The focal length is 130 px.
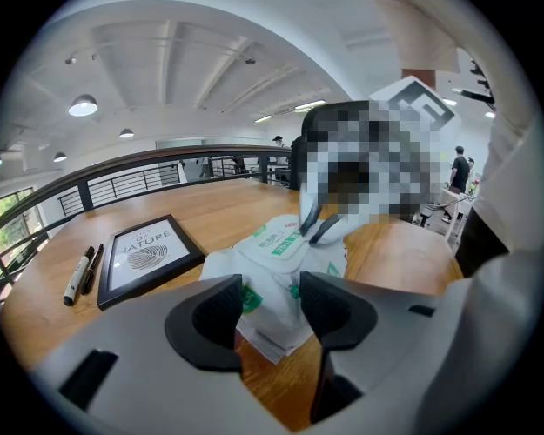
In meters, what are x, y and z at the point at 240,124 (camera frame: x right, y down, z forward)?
(-1.355, -4.015, 4.847)

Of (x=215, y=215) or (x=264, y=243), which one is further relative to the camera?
(x=215, y=215)

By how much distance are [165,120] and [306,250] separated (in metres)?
6.061

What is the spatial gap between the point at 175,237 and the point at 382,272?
0.333 meters

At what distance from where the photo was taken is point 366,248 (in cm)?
20.0

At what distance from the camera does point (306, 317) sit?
80 millimetres

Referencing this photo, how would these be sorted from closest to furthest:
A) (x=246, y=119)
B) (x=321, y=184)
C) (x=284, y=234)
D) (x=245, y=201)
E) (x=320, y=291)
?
(x=320, y=291) < (x=321, y=184) < (x=284, y=234) < (x=245, y=201) < (x=246, y=119)

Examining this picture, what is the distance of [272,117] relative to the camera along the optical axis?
482.7cm

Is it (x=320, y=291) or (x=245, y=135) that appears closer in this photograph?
(x=320, y=291)

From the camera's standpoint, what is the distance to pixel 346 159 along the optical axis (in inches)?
4.35

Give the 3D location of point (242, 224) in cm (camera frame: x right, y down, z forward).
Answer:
(-6.2, 1.6, 26.8)

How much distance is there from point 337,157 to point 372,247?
0.612 feet

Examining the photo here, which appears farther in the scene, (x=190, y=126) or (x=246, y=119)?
(x=246, y=119)

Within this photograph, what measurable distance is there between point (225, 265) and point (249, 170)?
13.180 feet

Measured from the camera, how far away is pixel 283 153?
113.5 cm

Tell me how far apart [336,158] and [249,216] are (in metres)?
0.233

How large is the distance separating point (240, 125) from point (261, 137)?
1.067 meters

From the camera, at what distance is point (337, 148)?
0.374 feet

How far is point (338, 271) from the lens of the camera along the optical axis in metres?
0.118

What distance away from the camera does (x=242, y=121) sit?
4.814 meters

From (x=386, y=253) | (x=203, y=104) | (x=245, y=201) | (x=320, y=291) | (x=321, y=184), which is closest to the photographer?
(x=320, y=291)

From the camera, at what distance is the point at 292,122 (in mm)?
4573

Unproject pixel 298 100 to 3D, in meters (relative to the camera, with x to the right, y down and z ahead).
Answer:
(0.944, -4.167, 3.647)
